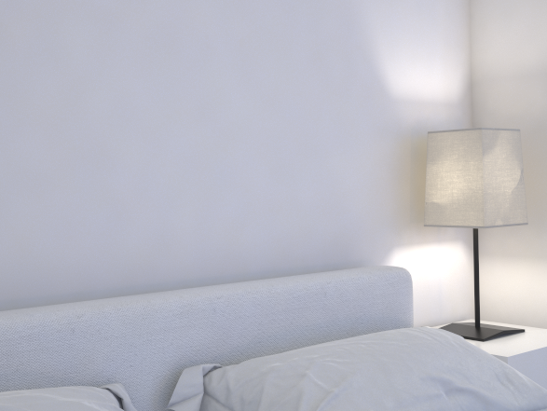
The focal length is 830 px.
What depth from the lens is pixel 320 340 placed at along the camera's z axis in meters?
1.97

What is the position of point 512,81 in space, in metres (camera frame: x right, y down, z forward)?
(0.73, -0.38, 2.52)

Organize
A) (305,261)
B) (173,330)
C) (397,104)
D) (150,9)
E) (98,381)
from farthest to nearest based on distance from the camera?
(397,104), (305,261), (150,9), (173,330), (98,381)

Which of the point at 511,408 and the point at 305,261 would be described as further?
the point at 305,261

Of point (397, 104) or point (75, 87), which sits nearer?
point (75, 87)

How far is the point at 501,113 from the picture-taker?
2.56m

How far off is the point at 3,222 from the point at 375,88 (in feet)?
3.76

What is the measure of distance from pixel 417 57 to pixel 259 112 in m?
0.64

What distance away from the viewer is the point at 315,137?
7.20 ft

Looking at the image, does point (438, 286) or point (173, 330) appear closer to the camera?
point (173, 330)

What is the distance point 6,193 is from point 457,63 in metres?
1.52

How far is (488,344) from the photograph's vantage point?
2.21 m

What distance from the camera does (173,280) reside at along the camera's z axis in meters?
1.91

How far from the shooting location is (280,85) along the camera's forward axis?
2.11 meters

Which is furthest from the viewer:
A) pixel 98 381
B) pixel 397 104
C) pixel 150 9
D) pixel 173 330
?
pixel 397 104

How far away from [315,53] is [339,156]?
0.94 ft

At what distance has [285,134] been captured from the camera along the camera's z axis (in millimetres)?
2127

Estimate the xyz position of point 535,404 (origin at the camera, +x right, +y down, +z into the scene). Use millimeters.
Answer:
(583, 444, 1848)

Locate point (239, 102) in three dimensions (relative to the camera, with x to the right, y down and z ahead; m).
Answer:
(-0.08, -0.25, 2.03)

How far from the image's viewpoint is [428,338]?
6.11 feet

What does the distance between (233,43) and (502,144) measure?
820 mm

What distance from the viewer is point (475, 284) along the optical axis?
237cm

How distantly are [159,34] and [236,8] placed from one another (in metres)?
0.24
